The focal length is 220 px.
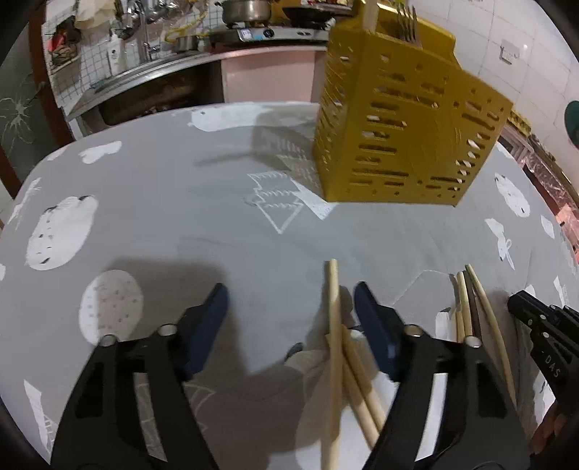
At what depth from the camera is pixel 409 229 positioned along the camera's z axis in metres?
0.162

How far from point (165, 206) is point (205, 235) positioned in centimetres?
4.8

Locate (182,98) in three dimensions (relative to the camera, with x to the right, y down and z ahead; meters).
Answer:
(-0.439, -0.541, 0.723)

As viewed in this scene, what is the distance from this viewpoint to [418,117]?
0.373ft

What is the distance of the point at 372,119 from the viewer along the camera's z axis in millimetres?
117

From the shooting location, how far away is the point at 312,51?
88.0 centimetres

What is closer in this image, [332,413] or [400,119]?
[332,413]

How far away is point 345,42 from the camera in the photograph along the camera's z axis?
0.096 meters

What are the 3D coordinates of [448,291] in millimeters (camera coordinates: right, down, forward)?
(117, 45, 129)

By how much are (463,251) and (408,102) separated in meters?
0.133

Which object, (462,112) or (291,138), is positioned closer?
(462,112)

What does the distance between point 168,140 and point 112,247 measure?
0.138 meters

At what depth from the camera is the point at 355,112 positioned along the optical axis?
114mm

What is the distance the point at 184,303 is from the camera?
11.7 centimetres

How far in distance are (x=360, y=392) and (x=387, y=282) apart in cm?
7.2

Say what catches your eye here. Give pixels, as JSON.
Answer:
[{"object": "sink tap", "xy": [139, 25]}]

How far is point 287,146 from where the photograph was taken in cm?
20.9

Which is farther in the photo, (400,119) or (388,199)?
(388,199)
